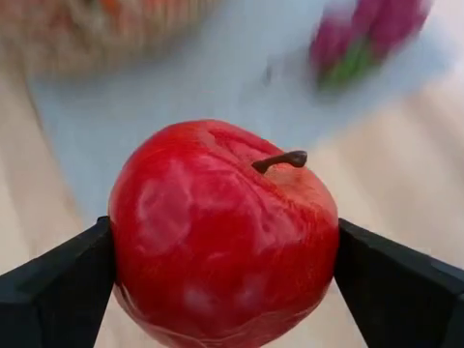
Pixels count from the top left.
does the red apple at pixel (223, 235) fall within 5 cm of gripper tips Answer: yes
